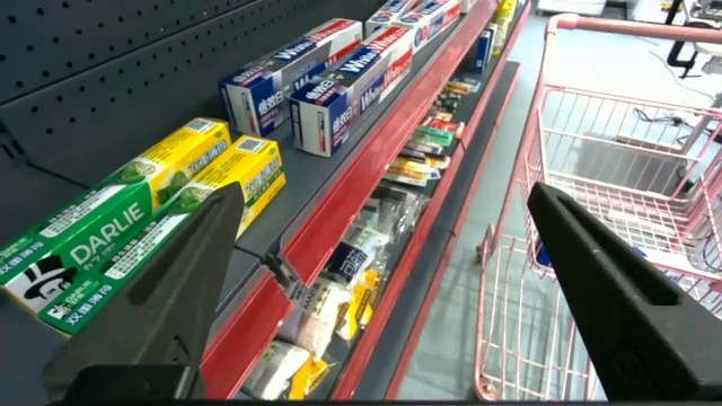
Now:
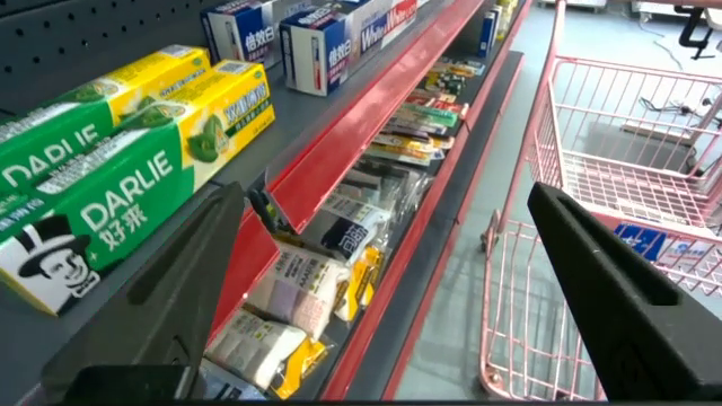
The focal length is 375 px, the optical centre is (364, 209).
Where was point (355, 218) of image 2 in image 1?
[355, 242]
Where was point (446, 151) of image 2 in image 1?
[442, 171]
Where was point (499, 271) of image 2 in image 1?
[493, 282]
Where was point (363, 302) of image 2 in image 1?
[363, 322]
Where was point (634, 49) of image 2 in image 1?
[629, 58]
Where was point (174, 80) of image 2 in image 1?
[200, 153]
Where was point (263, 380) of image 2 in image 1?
[270, 397]
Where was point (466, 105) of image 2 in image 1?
[462, 124]
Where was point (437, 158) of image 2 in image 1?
[433, 178]
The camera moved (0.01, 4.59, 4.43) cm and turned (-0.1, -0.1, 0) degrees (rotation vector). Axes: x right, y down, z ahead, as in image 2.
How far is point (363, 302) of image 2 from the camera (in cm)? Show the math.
In image 1: (363, 322)
Lens distortion: small
Corrected for the turn = (363, 322) rotated by (0.1, 0.1, 0) degrees = (364, 321)
Disparity in y = 321 − 302 = 19 px
Pixels from centre = 321 − 209 = 112 px
Depth = (focal length × move down − pixels from centre × move ahead) ÷ disparity = (375 × 4.59 − 112 × 4.43) ÷ 19 = (1721.25 − 496.16) ÷ 19 = 1225.09 ÷ 19 = 64.5 cm
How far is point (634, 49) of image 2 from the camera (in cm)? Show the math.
In image 1: (629, 58)
Lens distortion: small
Corrected for the turn = (629, 58) rotated by (0.1, 0.1, 0) degrees = (630, 57)
Disparity in y = 57 − 49 = 8 px, too small to triangulate
Estimated depth ≈ 273.5 cm
